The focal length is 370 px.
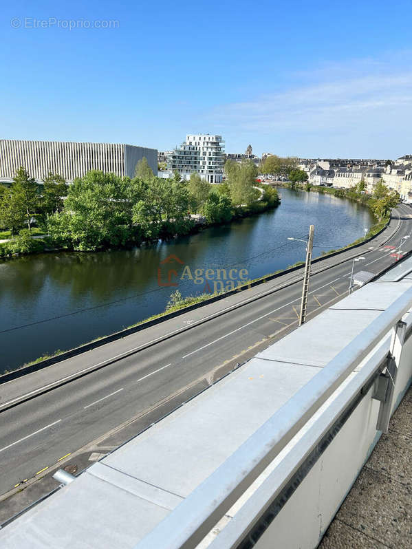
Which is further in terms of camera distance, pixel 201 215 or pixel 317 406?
pixel 201 215

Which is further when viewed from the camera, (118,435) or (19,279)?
(19,279)

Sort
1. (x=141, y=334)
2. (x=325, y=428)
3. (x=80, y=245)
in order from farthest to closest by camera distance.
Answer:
(x=80, y=245), (x=141, y=334), (x=325, y=428)

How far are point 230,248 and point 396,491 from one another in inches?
1897

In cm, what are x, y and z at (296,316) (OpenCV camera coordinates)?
(612, 287, 2519)

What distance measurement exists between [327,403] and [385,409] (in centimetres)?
49

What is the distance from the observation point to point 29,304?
29628 mm

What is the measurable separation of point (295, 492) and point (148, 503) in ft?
4.76

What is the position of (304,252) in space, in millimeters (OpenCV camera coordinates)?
(13522, -3082, 50980)

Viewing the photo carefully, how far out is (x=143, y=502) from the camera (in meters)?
2.97

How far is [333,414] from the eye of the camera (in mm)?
2210

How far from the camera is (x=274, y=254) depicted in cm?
4820

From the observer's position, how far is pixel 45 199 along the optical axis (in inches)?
1971

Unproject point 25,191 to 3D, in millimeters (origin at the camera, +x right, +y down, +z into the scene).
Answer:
(-22705, -10451, 46696)

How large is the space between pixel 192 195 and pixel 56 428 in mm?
51563

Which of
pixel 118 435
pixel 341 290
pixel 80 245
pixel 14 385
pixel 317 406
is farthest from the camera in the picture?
pixel 80 245

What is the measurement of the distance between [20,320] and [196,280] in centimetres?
1600

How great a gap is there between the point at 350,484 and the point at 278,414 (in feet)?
5.30

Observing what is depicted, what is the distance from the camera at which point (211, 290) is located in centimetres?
3378

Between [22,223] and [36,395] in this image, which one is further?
[22,223]

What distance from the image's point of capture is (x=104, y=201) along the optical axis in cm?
4846

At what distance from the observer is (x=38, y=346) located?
23.0 metres

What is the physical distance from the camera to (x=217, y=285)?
115ft
